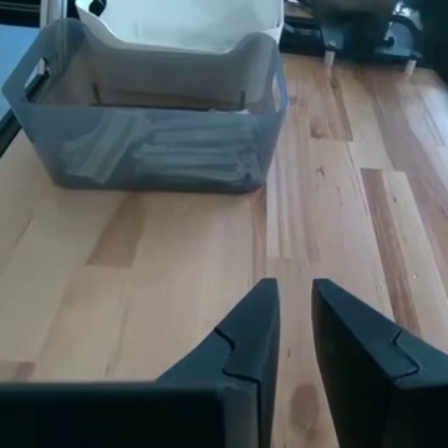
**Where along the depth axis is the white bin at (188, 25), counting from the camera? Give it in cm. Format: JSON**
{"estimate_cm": 47.9}

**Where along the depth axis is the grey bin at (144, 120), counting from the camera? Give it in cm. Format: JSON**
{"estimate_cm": 28.0}

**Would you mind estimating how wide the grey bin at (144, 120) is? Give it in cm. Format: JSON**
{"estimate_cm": 18.8}

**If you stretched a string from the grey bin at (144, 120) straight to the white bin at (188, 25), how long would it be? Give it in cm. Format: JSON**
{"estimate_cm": 25.9}

